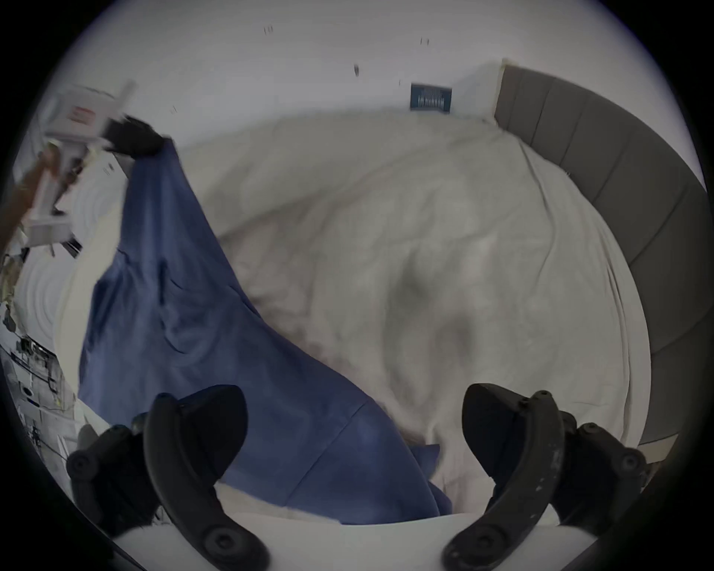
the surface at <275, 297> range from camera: 21.5 centimeters
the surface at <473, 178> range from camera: 29.6 centimeters
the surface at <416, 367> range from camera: 16.9 centimeters
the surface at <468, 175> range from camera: 30.0 centimeters
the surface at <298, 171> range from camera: 34.4 centimeters
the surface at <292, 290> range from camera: 21.6 centimeters
